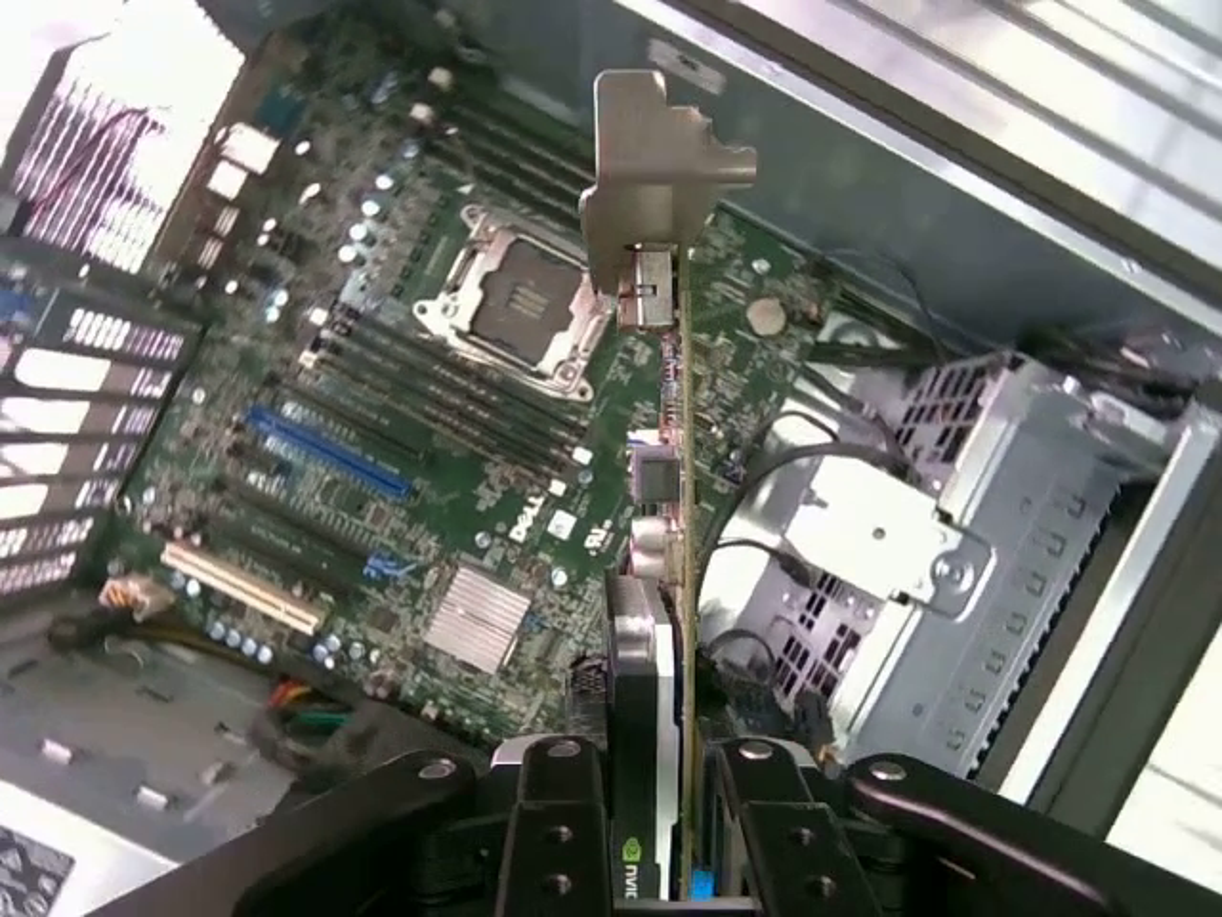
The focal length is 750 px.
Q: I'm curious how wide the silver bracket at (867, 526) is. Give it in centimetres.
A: 4.8 centimetres
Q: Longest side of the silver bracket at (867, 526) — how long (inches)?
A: 3.3 inches
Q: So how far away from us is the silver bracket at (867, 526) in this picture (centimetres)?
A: 31.9 centimetres
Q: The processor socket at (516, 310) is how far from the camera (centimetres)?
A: 38.8 centimetres
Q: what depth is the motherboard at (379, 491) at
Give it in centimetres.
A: 39.2 centimetres
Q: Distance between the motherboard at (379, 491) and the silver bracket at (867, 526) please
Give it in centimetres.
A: 24.1 centimetres
